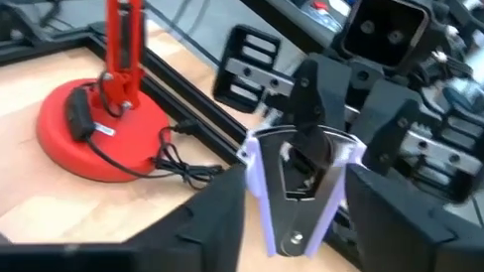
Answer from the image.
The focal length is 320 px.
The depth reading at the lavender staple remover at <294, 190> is 13.6 centimetres.
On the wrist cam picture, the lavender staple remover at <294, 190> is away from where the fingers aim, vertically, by 1.9 centimetres down.
